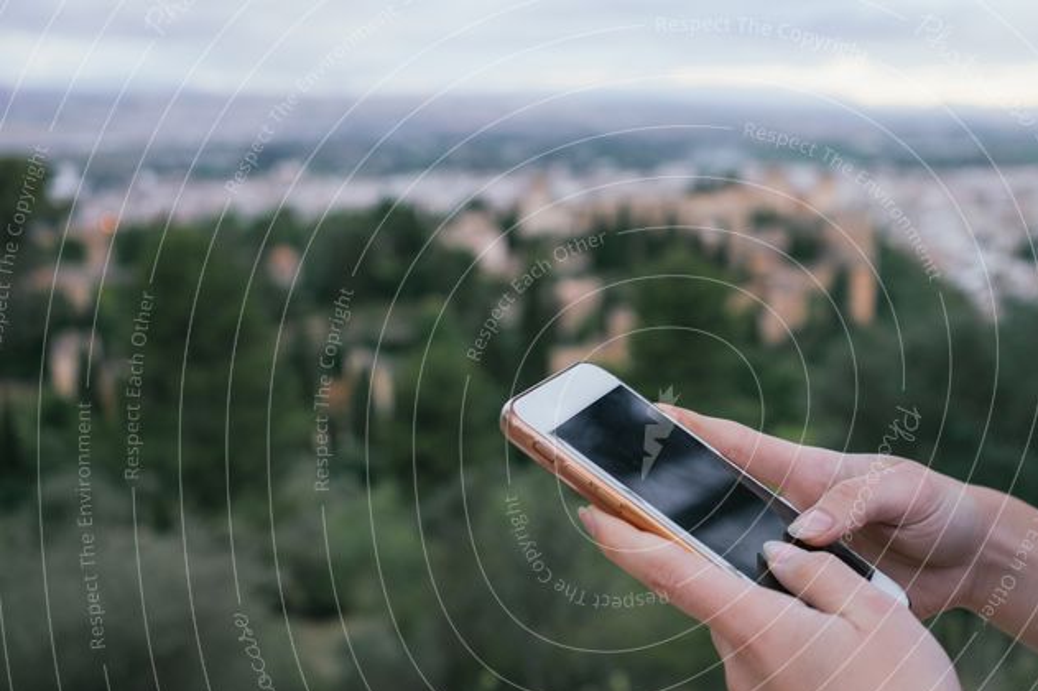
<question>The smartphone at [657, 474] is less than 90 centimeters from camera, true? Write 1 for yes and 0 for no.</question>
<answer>1</answer>
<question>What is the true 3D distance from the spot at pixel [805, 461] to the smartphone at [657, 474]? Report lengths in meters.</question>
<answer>0.061 meters.</answer>
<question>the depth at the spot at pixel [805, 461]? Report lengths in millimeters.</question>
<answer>580 millimeters.</answer>
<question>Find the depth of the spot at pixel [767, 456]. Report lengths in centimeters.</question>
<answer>57.6 centimeters.</answer>
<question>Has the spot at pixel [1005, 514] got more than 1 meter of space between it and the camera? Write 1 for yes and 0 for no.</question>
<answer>0</answer>
